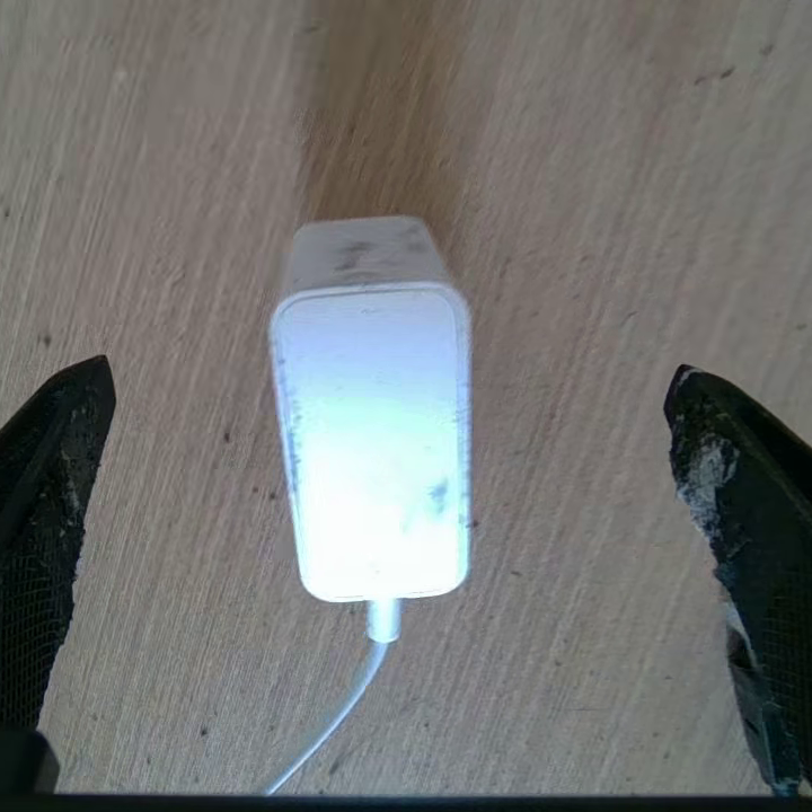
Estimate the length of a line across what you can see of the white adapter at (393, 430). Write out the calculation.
Real span ≈ 2.5 cm
Edges: (280, 436), (471, 426)
Apparent span = √((471 - 280)² + (436 - 426)²) = 191 px
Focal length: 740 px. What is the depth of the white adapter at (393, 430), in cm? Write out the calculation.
Distance = focal length × real span / apparent span = 740 × 2.5 / 191 = 9.7 cm
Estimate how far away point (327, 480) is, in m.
0.100
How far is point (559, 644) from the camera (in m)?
0.170
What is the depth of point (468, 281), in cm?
15.7
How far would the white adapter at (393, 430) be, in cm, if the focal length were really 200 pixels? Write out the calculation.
Distance = focal length × real span / apparent span = 200 × 2.5 / 191 = 2.6 cm
